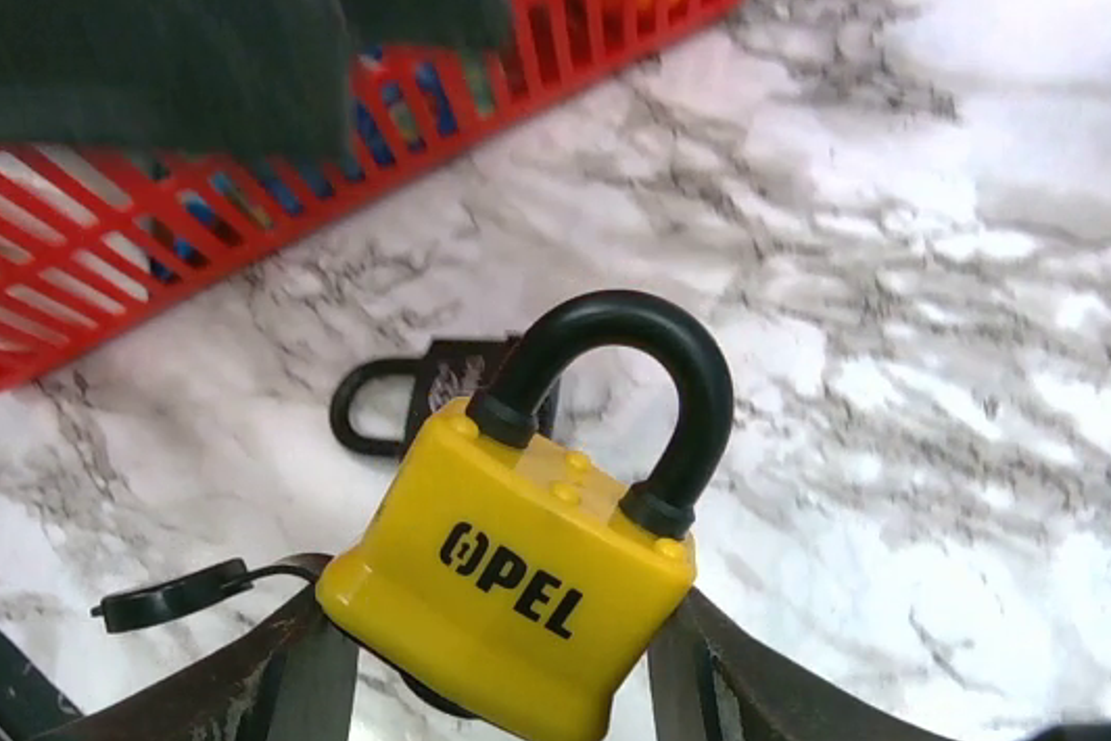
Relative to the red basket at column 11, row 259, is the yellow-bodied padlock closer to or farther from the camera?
Closer
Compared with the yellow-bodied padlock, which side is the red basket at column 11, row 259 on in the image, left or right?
Left
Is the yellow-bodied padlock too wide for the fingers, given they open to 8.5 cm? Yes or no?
No
